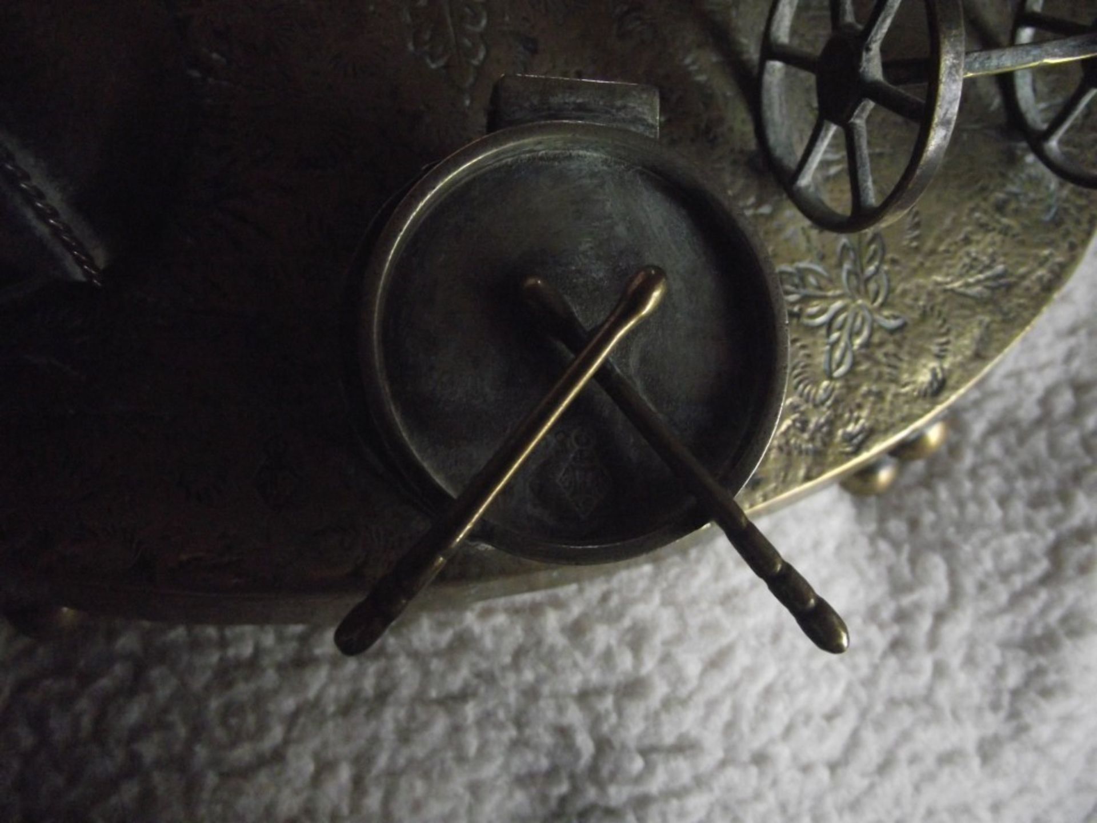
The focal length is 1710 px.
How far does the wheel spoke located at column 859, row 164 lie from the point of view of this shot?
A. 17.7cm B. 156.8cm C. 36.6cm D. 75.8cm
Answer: A
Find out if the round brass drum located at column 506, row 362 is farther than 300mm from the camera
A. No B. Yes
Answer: A
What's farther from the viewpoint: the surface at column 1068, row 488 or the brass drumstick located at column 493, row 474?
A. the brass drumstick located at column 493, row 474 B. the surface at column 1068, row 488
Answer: B
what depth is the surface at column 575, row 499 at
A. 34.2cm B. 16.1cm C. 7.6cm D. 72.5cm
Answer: B
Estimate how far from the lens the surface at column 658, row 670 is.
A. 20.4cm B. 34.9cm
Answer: A
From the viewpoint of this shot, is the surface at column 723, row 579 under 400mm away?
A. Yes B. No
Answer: A
